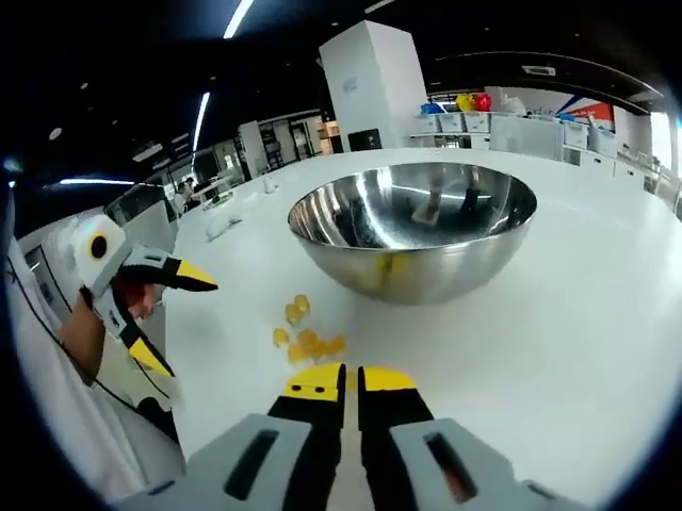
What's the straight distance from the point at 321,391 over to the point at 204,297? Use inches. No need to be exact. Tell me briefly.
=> The distance separating the point at 321,391 and the point at 204,297 is roughly 11 inches.
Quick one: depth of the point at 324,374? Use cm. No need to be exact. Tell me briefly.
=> From the lens, the point at 324,374 is about 9 centimetres away.
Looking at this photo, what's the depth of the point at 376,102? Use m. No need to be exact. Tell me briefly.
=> The distance from the camera to the point at 376,102 is 2.29 metres.
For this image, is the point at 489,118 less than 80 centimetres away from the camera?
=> No
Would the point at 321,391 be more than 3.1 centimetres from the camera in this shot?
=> Yes
